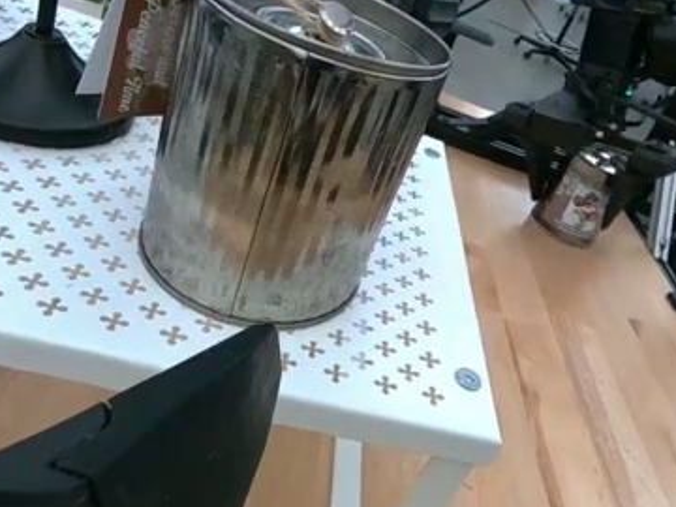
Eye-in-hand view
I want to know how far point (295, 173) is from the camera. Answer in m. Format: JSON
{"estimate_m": 0.16}
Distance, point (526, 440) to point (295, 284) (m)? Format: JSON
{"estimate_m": 0.26}
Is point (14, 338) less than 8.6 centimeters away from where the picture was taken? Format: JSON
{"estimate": false}
